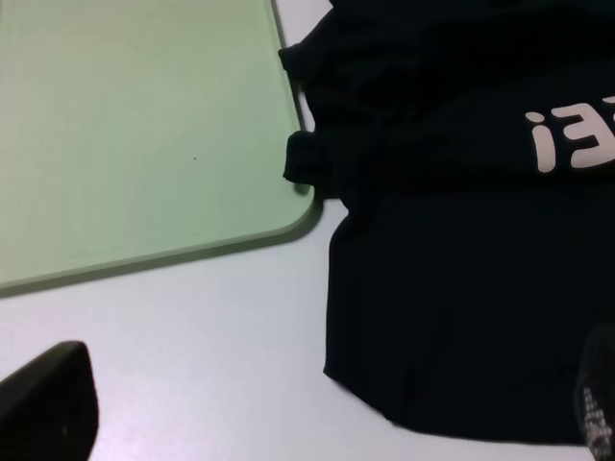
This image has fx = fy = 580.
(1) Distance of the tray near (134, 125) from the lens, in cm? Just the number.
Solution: 47.9
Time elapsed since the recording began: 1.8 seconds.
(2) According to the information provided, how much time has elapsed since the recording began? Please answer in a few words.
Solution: 1.8 seconds
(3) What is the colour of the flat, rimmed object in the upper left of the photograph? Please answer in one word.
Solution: Green
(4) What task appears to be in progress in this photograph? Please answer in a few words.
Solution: Handling or folding cloth
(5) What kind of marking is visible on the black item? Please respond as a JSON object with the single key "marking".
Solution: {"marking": "pale lettering"}
